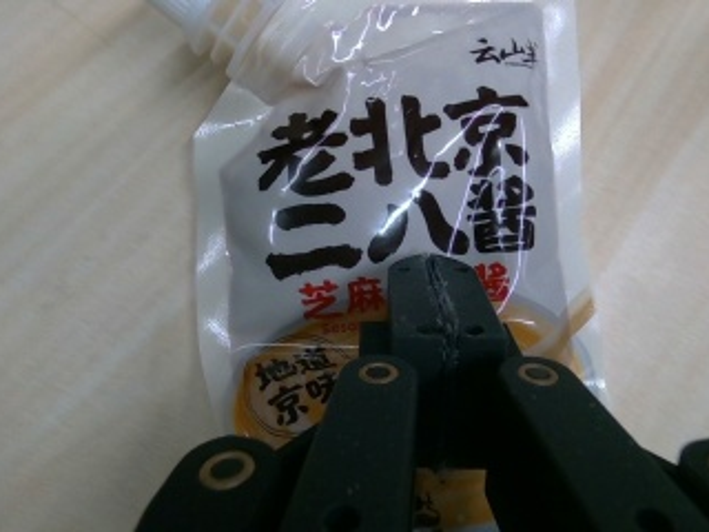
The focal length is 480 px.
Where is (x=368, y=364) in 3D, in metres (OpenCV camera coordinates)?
(0.002, 0.015, 0.073)

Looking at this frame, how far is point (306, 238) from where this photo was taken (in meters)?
0.093

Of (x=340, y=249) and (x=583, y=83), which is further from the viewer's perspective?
(x=583, y=83)

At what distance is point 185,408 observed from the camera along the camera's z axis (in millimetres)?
107

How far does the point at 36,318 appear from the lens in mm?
108

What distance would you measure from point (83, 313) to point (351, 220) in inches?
2.51

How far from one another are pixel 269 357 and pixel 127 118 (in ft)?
0.230

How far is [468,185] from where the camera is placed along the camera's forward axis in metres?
0.096

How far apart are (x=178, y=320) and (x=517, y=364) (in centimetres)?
7.5

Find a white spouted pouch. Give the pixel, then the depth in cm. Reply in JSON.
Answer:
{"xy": [382, 156], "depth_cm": 9.4}

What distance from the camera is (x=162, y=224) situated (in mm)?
114

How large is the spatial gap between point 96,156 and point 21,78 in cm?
2.6

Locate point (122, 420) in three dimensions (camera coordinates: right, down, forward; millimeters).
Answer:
(-49, 33, 105)

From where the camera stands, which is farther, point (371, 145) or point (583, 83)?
point (583, 83)

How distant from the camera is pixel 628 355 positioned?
0.381 feet

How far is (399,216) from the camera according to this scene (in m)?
0.094

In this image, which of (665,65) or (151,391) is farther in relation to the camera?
(665,65)

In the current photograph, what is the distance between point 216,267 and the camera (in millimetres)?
98
